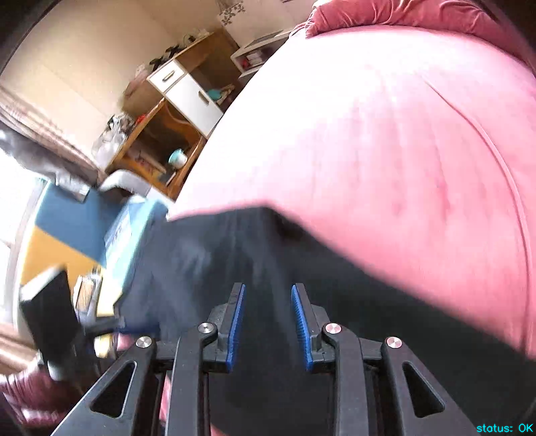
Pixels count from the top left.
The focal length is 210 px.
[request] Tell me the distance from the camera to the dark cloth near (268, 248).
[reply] 17.2 centimetres
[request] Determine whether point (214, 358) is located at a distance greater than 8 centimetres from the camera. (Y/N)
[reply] N
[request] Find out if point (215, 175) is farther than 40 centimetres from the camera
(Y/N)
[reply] N
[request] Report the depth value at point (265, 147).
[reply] 26.8 centimetres
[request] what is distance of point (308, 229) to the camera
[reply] 17.8 centimetres
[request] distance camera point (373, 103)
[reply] 20.5 centimetres
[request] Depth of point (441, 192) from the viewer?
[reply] 12.6 centimetres
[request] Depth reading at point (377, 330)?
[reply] 10.8 centimetres
